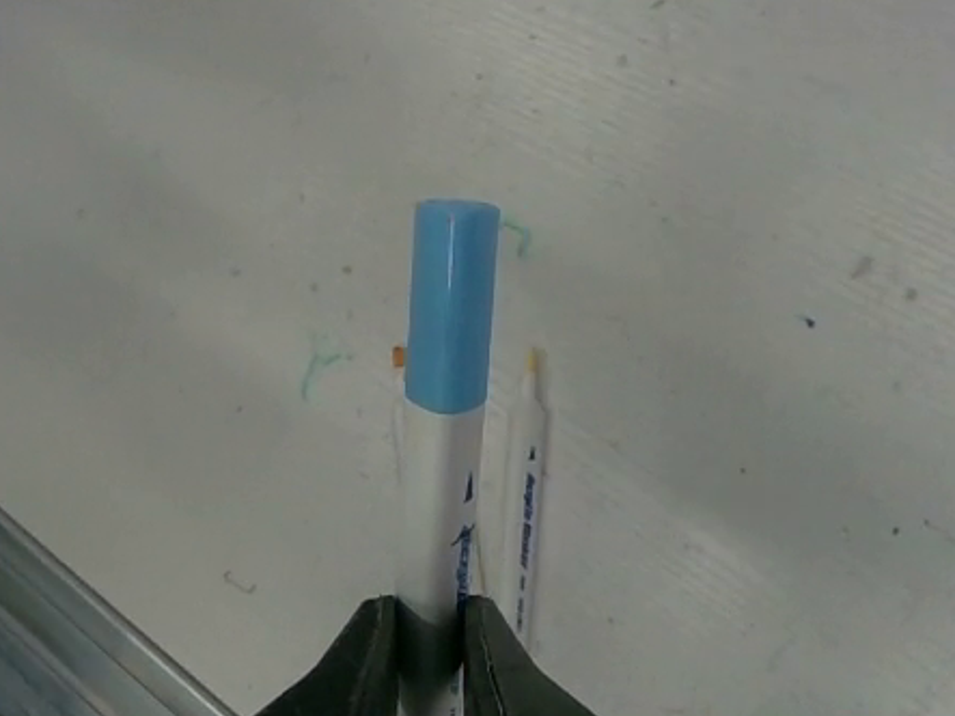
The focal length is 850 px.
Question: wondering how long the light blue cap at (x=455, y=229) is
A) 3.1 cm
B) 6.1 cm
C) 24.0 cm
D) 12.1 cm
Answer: A

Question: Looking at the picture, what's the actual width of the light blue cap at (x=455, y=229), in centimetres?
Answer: 1.2 cm.

